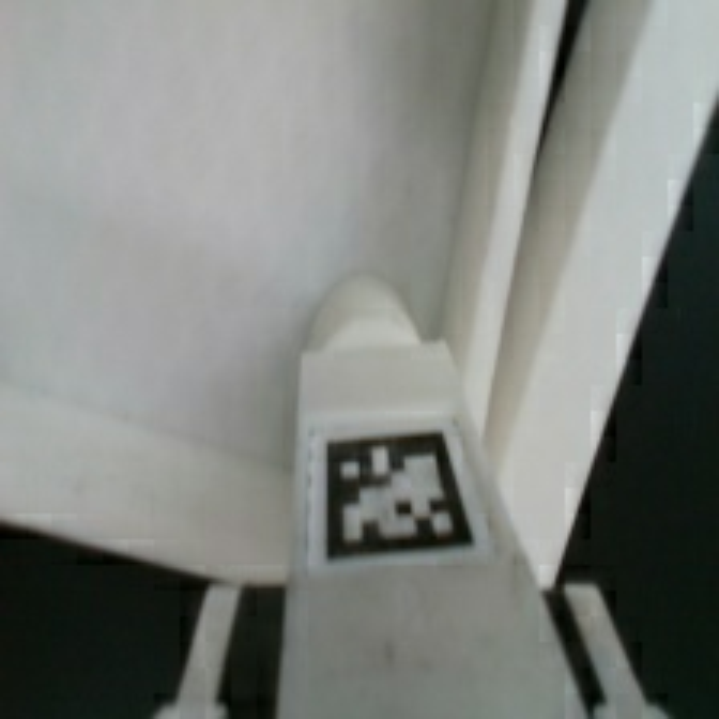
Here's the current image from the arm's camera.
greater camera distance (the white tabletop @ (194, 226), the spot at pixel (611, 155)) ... the white tabletop @ (194, 226)
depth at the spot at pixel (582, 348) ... 114 millimetres
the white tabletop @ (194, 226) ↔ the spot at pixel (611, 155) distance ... 97 millimetres
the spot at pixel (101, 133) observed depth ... 122 millimetres
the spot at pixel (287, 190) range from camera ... 128 millimetres
